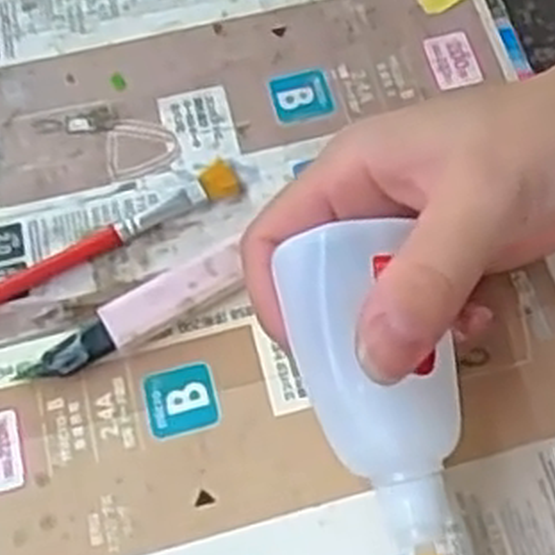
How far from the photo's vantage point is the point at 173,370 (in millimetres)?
313

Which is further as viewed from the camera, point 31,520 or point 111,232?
point 111,232

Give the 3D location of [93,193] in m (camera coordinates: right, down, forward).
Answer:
(-0.060, -0.028, 0.343)

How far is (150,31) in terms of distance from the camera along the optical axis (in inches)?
14.64

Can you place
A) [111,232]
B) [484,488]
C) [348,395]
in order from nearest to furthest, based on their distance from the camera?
[348,395], [484,488], [111,232]

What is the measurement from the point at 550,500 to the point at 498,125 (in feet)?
0.352

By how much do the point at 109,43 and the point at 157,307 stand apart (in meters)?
0.113

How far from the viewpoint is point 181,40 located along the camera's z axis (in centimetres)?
36.9

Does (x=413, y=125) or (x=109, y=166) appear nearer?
(x=413, y=125)

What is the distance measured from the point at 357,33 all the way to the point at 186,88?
65 millimetres

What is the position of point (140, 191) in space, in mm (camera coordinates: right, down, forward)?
(-45, -28, 342)

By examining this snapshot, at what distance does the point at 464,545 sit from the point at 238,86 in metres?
0.171

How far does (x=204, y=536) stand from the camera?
0.957 ft

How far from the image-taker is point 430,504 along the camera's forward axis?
0.249 meters

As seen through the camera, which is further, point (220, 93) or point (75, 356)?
point (220, 93)

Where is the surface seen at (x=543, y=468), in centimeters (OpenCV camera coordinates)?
(7.5, 5.4, 29.3)

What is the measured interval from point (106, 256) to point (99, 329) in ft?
0.098

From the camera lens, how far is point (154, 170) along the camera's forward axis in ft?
1.135

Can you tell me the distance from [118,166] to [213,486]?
11.3 cm

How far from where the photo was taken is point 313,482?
29.6 cm

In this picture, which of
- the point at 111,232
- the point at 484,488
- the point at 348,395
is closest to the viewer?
the point at 348,395

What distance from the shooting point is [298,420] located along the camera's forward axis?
0.305 metres

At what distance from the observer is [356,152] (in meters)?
0.267
